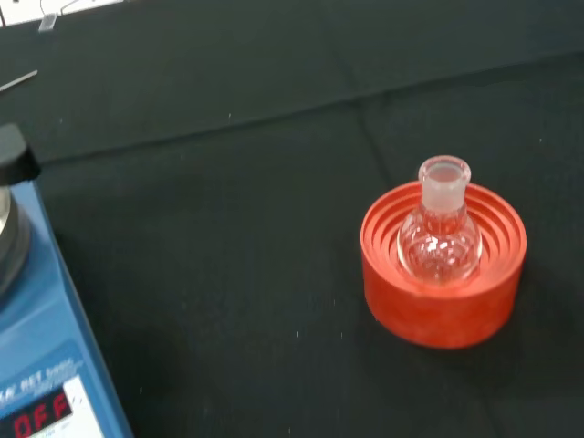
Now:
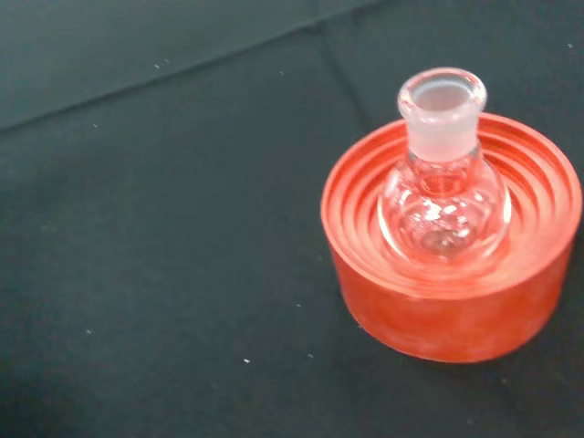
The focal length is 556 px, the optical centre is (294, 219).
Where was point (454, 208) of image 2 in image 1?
[446, 245]
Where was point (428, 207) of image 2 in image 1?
[430, 242]
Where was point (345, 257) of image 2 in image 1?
[373, 267]
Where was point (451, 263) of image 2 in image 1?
[441, 280]
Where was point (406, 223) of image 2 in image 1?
[414, 250]
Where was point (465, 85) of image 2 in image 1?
[459, 168]
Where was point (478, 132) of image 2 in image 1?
[465, 196]
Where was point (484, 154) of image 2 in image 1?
[468, 211]
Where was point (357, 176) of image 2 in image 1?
[383, 216]
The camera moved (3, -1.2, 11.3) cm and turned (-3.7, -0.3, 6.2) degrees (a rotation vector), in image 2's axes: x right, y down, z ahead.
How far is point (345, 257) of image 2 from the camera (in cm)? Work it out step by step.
Match in image 1: (373, 267)
Lens distortion: small
Without the rotation = (373, 267) rotated by (3.7, 0.3, -6.2) degrees = (379, 222)
Shift in y = 222 - 257 = -35 px
Pixels from centre = 222 - 219 = 3 px
Depth = (focal length × move down - pixels from centre × move ahead) / shift = (556 × (-1.2) - 3 × 11.3) / (-35) = (-667.2 - 33.9) / (-35) = -701.1 / (-35) = 20.0 cm
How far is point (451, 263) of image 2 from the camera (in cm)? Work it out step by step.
Match in image 1: (441, 280)
Lens distortion: small
Without the rotation = (441, 280) rotated by (3.7, 0.3, -6.2) degrees = (447, 228)
Shift in y = 228 - 263 = -35 px
Pixels from centre = 228 - 219 = 9 px
Depth = (focal length × move down - pixels from centre × move ahead) / shift = (556 × (-1.2) - 9 × 11.3) / (-35) = (-667.2 - 101.7) / (-35) = -768.9 / (-35) = 22.0 cm
